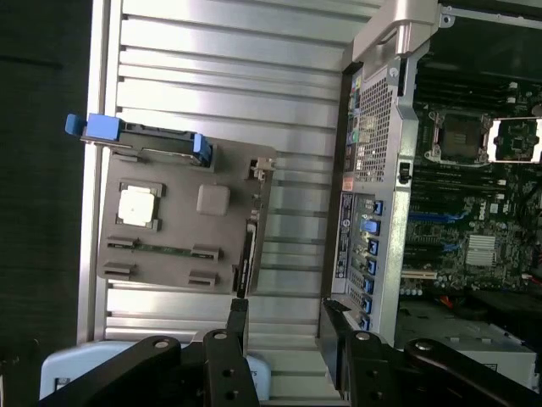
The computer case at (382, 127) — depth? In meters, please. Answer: roughly 0.352 m
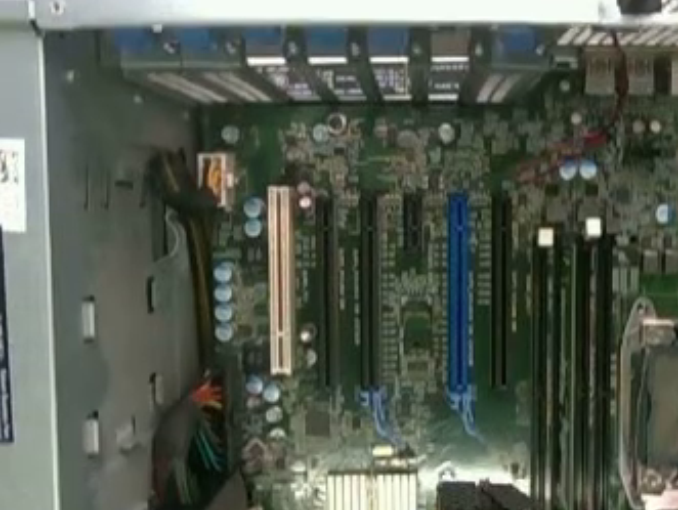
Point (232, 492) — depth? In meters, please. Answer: roughly 0.358 m
